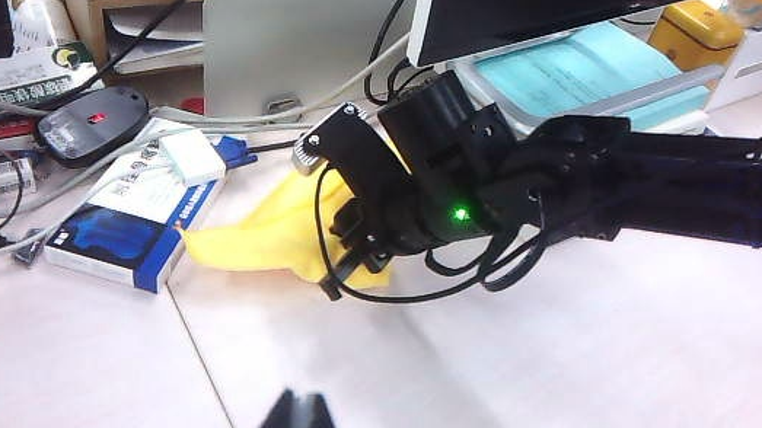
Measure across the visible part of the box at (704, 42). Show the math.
Real size ~ 9.2 cm
Edges: (662, 17), (729, 57)
Size in pixels = sqrt((729 - 662)**2 + (57 - 17)**2) = 78 px
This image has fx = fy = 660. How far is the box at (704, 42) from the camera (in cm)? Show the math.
Depth = focal length * real size / size in pixels = 660 * 9.2 / 78 = 77.8 cm
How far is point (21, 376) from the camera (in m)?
0.471
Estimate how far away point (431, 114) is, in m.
0.421
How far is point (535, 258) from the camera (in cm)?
40.7
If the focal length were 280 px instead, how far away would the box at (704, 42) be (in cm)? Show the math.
Depth = focal length * real size / size in pixels = 280 * 9.2 / 78 = 33.0 cm
